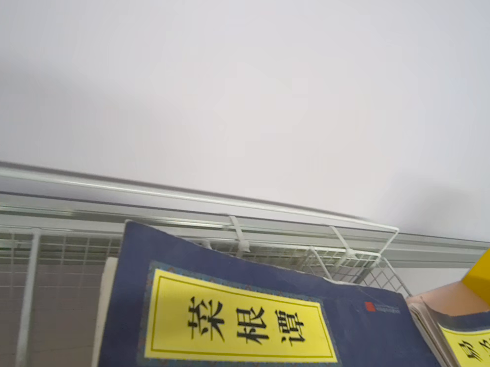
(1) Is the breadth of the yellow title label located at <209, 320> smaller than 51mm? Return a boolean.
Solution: true
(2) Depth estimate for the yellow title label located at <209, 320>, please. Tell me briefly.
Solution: In this image, the depth of the yellow title label located at <209, 320> is roughly 0.146m.
